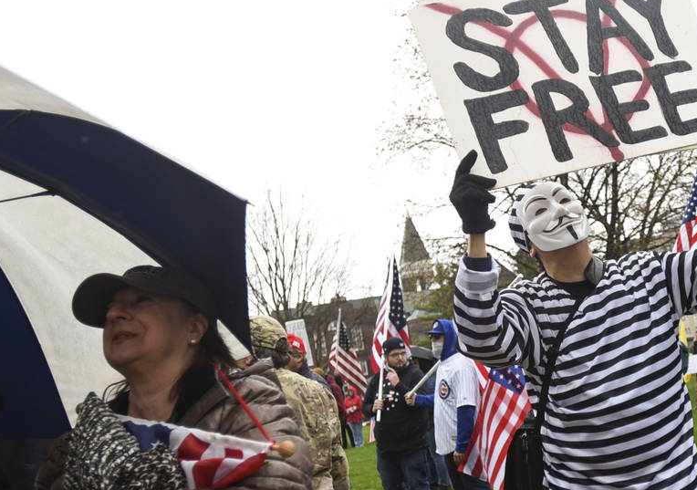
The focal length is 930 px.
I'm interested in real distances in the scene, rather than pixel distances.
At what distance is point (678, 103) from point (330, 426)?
2.60 metres

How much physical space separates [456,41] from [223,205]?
136 centimetres

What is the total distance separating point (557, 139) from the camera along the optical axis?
345cm

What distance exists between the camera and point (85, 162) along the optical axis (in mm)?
2661

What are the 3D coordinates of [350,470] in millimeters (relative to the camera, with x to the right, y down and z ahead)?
(51, 4676, 19156)

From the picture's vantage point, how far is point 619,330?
10.2 feet

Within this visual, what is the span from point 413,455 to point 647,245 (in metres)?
18.7

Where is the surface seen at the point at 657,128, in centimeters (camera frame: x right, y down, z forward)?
(117, -44, 346)

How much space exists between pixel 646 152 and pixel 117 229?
189 cm

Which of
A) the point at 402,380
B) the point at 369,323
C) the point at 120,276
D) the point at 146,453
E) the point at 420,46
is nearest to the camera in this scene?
the point at 146,453

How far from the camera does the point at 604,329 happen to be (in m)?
3.12

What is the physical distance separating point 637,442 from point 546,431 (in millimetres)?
365

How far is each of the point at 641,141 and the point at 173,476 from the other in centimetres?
216

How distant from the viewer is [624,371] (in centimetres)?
304

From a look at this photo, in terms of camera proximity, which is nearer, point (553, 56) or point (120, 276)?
point (120, 276)

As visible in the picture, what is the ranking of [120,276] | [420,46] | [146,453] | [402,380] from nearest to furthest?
1. [146,453]
2. [120,276]
3. [420,46]
4. [402,380]

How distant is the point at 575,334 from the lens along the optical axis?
10.3 feet

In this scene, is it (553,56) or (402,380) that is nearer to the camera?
(553,56)

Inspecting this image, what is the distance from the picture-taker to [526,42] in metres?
3.56

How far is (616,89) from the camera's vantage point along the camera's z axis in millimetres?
3551

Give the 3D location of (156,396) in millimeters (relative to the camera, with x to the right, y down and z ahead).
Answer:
(-549, 435, 2681)

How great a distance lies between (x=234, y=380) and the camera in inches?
104

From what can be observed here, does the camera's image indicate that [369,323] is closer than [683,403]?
No
